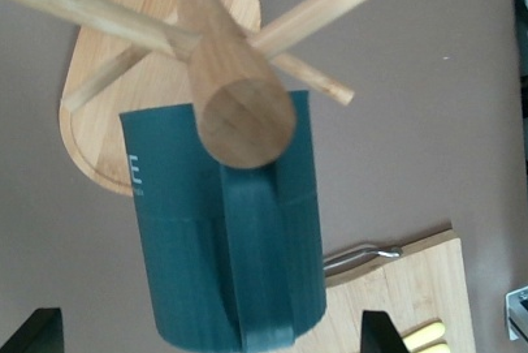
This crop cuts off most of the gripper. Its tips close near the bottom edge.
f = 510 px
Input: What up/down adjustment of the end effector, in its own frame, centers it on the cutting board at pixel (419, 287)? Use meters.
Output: The up/down move of the end effector in its own frame that lines it up with the cutting board at pixel (419, 287) is 0.116 meters down.
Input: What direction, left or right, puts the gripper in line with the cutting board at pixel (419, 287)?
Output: Hmm, right.
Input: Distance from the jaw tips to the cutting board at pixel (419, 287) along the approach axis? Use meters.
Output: The cutting board at pixel (419, 287) is 0.360 meters ahead.
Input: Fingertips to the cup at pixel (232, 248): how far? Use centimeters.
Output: The cup at pixel (232, 248) is 3.4 centimeters away.
